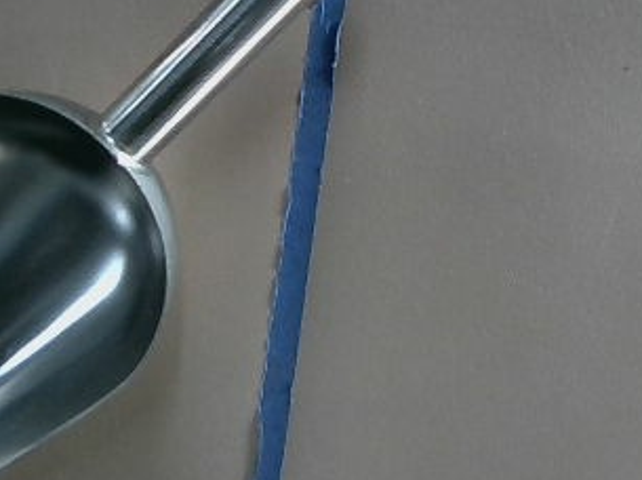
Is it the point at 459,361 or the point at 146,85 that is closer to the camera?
the point at 146,85

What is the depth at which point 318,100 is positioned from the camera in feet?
1.010

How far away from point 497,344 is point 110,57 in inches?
6.10

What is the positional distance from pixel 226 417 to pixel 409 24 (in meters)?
0.140

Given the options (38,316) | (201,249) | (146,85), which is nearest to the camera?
(146,85)

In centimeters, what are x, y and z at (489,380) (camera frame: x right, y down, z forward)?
(5.5, 4.5, 32.2)

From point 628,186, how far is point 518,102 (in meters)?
0.044

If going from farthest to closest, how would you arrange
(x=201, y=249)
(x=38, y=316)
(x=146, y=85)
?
(x=201, y=249)
(x=38, y=316)
(x=146, y=85)

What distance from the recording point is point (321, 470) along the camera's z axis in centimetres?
32.6

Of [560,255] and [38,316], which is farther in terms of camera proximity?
[560,255]

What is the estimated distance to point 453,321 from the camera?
1.048ft

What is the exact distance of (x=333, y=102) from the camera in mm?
309

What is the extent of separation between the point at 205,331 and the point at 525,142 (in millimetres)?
120

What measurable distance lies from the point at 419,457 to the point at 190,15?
161mm

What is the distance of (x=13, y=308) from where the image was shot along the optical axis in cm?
29.1

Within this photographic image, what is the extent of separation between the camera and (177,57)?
26.0cm

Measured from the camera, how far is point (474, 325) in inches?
12.59

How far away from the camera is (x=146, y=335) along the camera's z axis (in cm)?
28.1

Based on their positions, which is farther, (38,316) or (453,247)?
(453,247)

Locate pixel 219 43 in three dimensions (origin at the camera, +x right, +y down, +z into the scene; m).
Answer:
(-0.027, -0.053, 0.258)

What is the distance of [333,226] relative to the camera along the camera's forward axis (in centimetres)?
31.4

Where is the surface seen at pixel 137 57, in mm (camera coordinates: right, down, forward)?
(-58, -58, 306)
